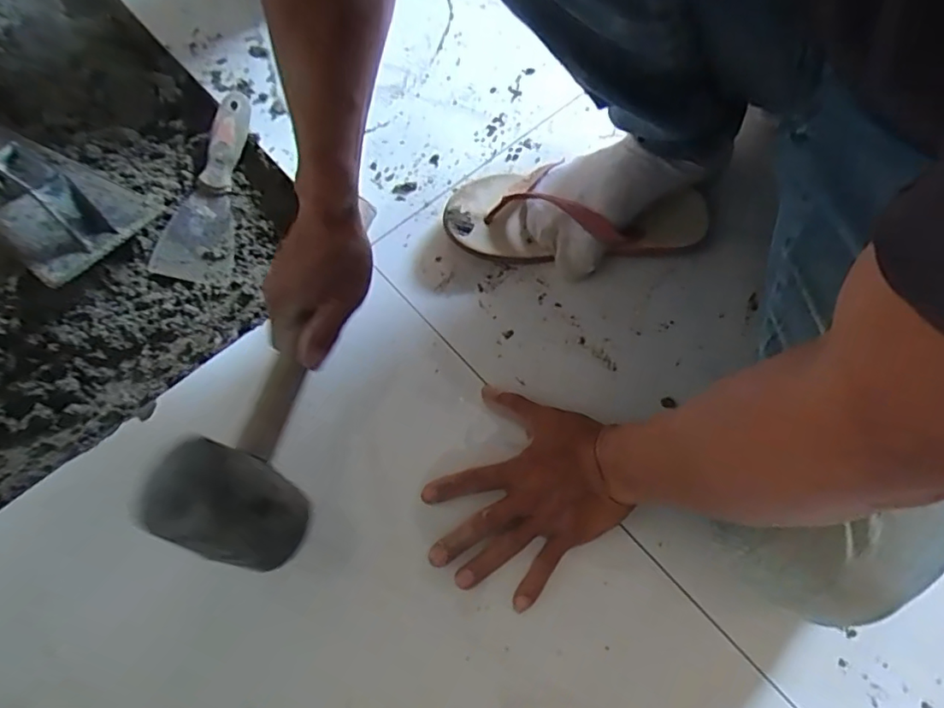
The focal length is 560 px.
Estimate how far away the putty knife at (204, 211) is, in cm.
55.6
